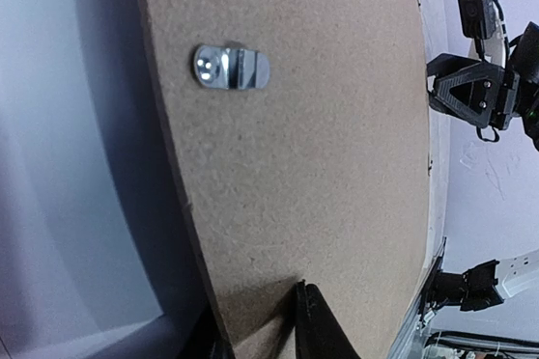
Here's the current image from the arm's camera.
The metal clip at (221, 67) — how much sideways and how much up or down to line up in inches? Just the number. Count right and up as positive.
(-0.4, 2.6)
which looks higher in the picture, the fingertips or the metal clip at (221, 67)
The metal clip at (221, 67)
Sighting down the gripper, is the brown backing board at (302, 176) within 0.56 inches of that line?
No
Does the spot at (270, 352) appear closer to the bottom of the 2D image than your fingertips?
Yes
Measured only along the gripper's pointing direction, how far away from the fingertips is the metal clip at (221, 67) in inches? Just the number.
0.4
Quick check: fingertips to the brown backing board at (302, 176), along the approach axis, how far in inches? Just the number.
1.0
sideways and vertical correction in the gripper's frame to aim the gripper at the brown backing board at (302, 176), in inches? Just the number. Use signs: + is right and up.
(0.5, 1.1)
